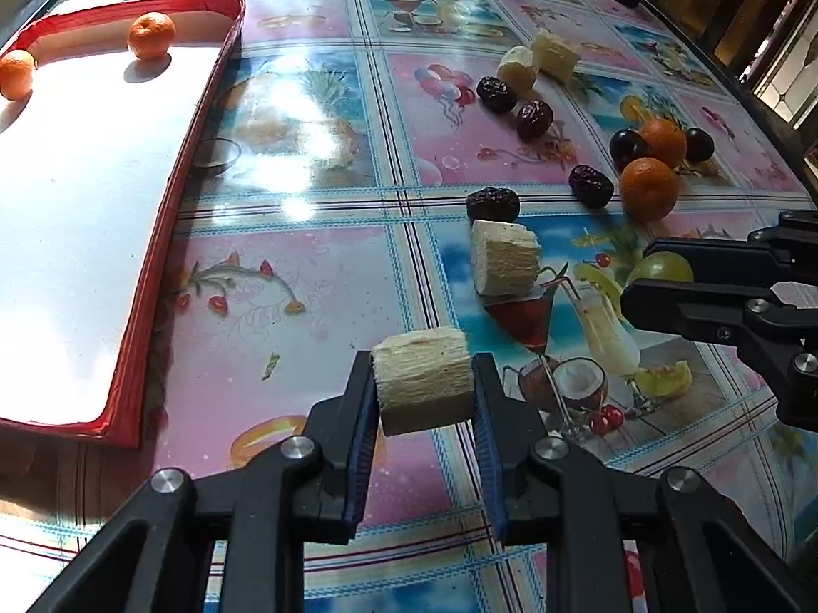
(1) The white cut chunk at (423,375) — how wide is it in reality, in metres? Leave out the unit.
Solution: 0.024
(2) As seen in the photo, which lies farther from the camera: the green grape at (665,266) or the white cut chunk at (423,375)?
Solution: green grape
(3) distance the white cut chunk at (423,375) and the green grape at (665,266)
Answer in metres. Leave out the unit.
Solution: 0.100
